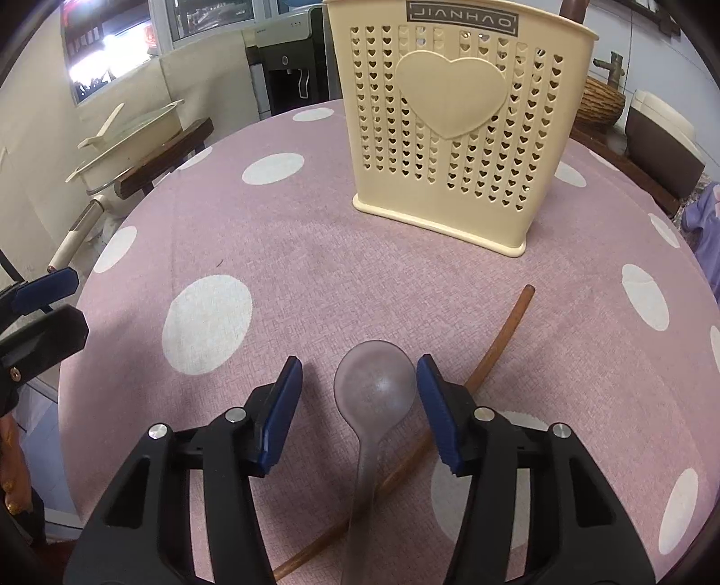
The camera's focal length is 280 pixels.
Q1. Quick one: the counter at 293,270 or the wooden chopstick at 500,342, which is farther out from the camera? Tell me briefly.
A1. The counter is farther.

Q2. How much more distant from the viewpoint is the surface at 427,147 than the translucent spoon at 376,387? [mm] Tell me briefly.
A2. Estimated 31 mm.

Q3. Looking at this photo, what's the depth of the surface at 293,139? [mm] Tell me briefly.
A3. 312 mm.

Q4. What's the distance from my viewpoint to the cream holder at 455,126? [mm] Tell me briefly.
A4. About 121 mm.

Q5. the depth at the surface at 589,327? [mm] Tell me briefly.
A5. Approximately 129 mm.

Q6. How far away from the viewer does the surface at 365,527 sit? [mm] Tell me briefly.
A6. The depth is 83 mm.

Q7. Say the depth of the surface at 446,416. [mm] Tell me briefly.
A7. Close to 78 mm.

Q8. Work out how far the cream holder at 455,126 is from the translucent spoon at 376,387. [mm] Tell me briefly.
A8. approx 135 mm

